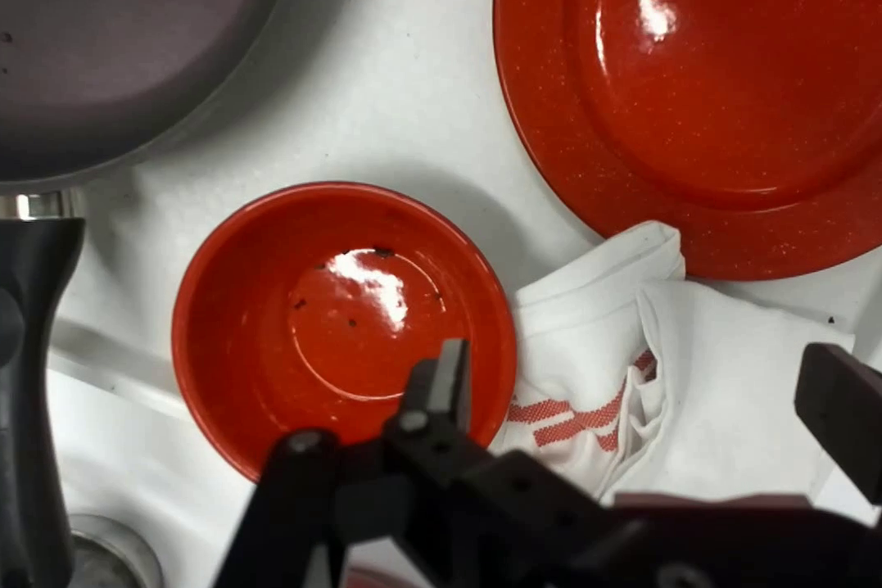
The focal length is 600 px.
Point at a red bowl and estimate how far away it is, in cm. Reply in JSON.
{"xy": [338, 279], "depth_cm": 33.0}
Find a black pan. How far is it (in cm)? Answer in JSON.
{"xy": [109, 64], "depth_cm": 31.0}
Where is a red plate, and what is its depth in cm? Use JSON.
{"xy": [767, 124], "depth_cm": 31.3}
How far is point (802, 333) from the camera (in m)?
0.334
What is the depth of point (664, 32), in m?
0.304
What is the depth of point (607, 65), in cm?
30.8
